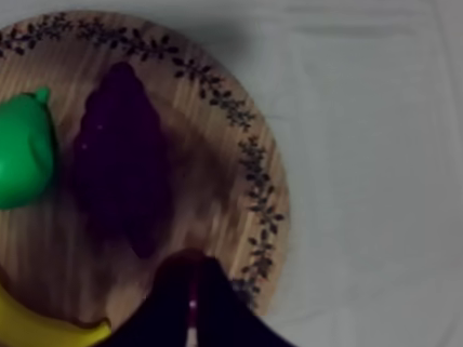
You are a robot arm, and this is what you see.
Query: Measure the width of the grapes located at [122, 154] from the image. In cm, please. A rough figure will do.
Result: 6 cm.
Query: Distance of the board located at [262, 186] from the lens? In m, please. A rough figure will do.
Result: 0.32 m.
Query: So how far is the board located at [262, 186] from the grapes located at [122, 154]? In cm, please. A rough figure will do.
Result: 11 cm.
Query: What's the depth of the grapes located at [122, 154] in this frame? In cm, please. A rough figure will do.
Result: 26 cm.
